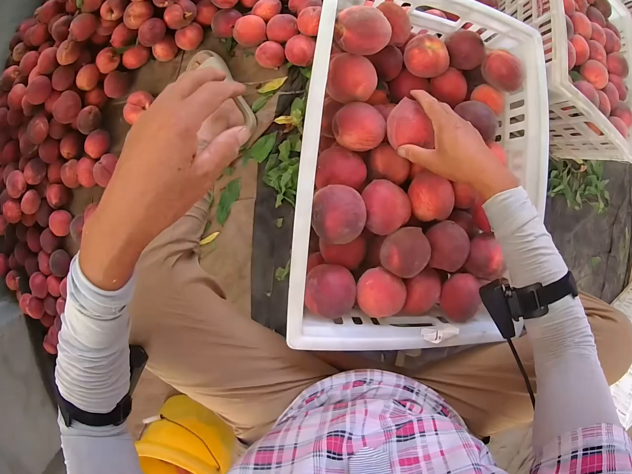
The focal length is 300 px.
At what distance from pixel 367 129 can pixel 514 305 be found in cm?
27.9

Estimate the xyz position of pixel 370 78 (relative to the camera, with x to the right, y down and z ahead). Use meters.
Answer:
(0.066, -0.207, 0.348)

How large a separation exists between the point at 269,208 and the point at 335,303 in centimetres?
30.2

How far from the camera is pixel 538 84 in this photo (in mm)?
321

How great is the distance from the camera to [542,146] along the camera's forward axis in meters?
0.330

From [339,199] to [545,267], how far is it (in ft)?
0.803

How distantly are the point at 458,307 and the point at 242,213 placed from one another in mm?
450

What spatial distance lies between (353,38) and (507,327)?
39.1 cm

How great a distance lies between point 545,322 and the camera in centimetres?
23.5

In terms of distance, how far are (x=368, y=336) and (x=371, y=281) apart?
0.072m

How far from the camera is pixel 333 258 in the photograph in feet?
1.385

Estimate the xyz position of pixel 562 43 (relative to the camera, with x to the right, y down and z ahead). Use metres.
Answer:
(0.420, -0.349, 0.308)

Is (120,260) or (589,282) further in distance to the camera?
(589,282)

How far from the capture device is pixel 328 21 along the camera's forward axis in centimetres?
29.3

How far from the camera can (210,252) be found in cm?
62.6

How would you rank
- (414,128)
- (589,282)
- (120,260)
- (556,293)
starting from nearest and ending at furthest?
(120,260) → (556,293) → (414,128) → (589,282)

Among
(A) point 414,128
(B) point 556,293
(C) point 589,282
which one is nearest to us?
(B) point 556,293

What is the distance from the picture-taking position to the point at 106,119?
0.568 m

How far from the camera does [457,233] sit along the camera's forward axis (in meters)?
0.386

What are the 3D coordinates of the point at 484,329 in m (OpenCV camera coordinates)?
(0.239, 0.133, 0.368)

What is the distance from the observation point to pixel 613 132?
34.1 cm

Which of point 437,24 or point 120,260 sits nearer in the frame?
point 120,260
